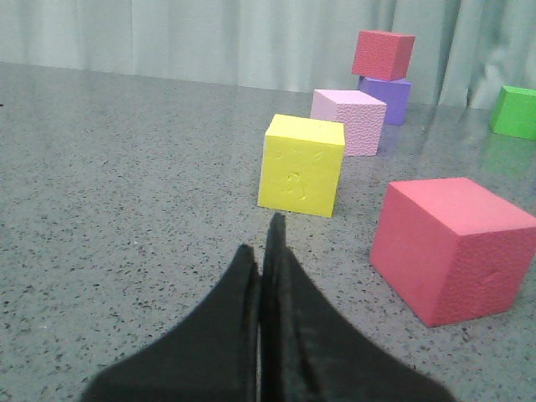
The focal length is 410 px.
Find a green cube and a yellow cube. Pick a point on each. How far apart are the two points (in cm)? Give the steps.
Green cube: at (515, 110), depth: about 58.7 cm
Yellow cube: at (301, 164), depth: about 30.9 cm
Gap across the image: about 33.6 cm
Depth gap = 58.7 - 30.9 = 27.8 cm
Total distance = sqrt(gap across the image^2 + depth gap^2) = sqrt(33.6^2 + 27.8^2) = 43.6 cm
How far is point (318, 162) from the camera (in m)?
0.307
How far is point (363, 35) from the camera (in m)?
0.579
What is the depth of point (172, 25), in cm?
68.9
